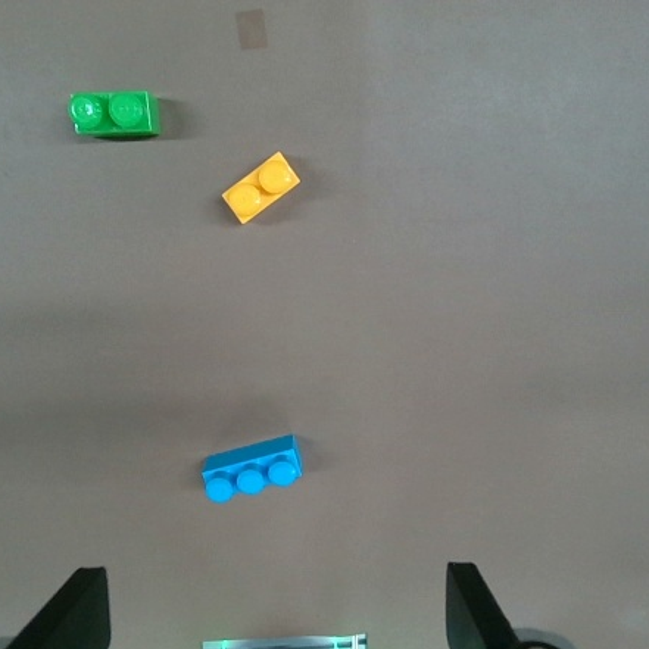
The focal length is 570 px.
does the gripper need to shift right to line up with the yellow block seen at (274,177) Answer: No.
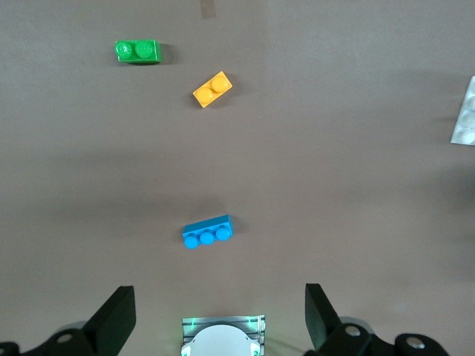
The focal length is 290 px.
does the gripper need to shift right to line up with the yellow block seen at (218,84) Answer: No.
